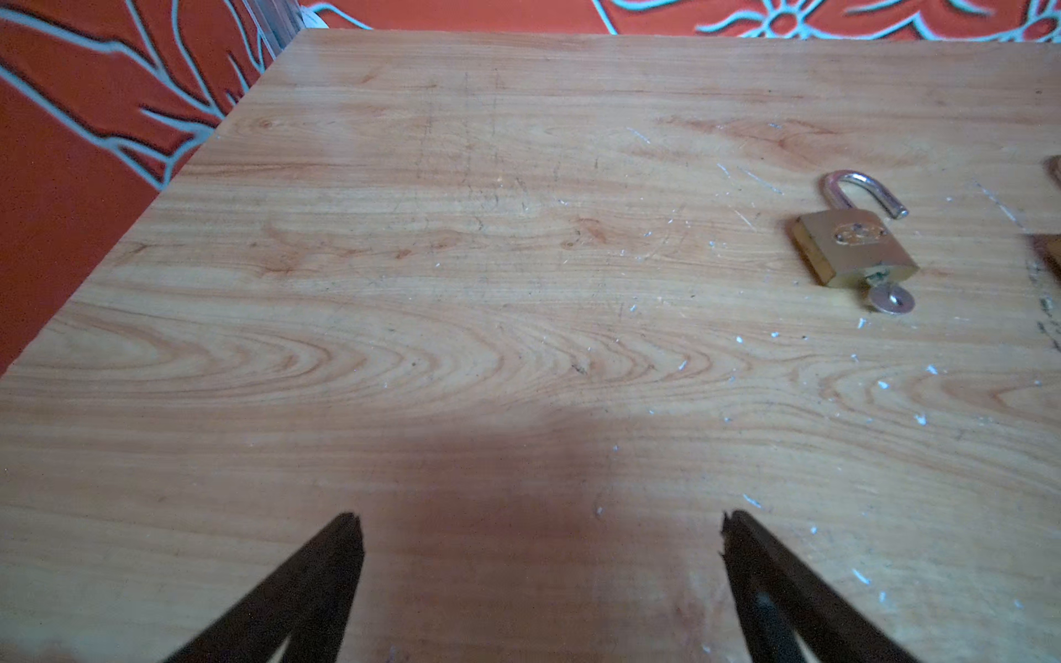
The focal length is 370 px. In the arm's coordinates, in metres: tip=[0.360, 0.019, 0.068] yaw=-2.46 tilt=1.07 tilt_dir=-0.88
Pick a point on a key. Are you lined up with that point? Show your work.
Key: pixel (891, 299)
Going straight down, the gripper lands at: (540, 554)
Error right in the image ≈ 0.182 m
Error up in the image ≈ 0.102 m
Image right, in the arm's axes = (cos(yaw), sin(yaw)) = (cos(-2.46), sin(-2.46)) = (-0.777, -0.630)
Image up, in the arm's axes = (-sin(yaw), cos(yaw)) = (0.630, -0.777)
Move = error right * image right + error up * image up = 0.182 * (-0.777, -0.630) + 0.102 * (0.630, -0.777) = (-0.077, -0.194) m
Target = tip + move = (0.360, 0.019) + (-0.077, -0.194) = (0.283, -0.175) m
Distance to move = sqrt((-0.077)^2 + (-0.194)^2) = 0.209 m
Lined up (within 0.02 m)? 0.209 >= 0.02, so no
